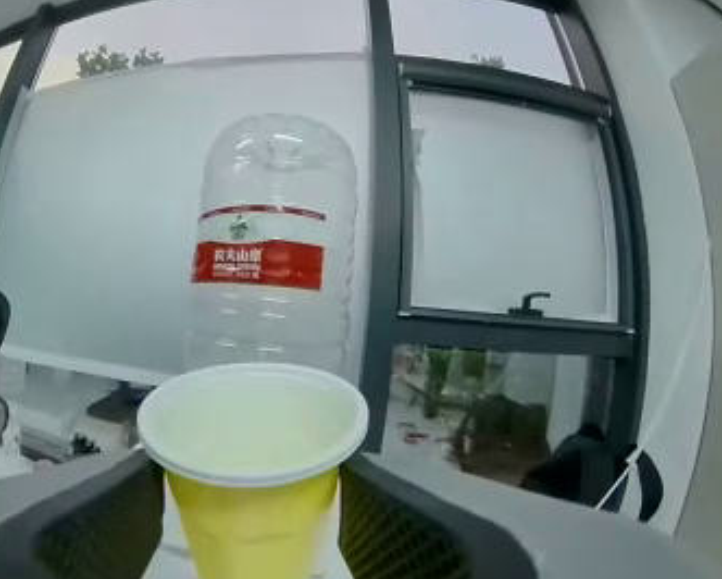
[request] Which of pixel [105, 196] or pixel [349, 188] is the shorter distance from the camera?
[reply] pixel [349, 188]
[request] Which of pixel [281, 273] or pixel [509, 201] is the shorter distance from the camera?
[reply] pixel [281, 273]
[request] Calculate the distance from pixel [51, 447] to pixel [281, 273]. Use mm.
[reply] 1222
